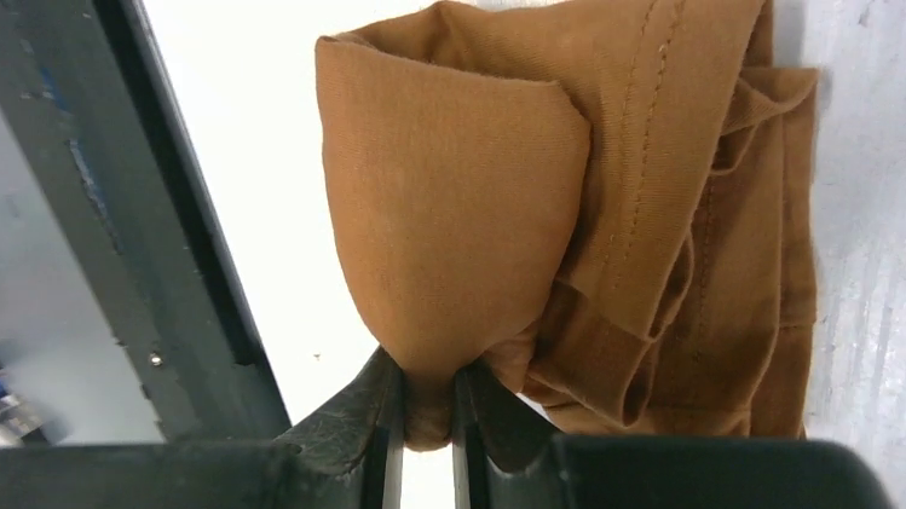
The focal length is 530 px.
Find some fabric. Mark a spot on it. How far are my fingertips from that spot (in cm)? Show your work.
Where the fingertips would meet: at (429, 354), depth ~ 14.9 cm
Fabric: at (566, 142), depth ~ 9.4 cm
Ahead = object depth - fingertip depth = 9.4 - 14.9 = -5.5 cm
Right of the fingertips ~ 2.6 cm
Down from the fingertips ~ -4.5 cm
Distance = sqrt(ahead**2 + right**2 + down**2) = sqrt((-5.5)**2 + 2.6**2 + (-4.5)**2) = 7.6 cm
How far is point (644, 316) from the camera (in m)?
0.101
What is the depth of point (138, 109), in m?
0.221
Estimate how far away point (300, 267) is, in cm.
20.4
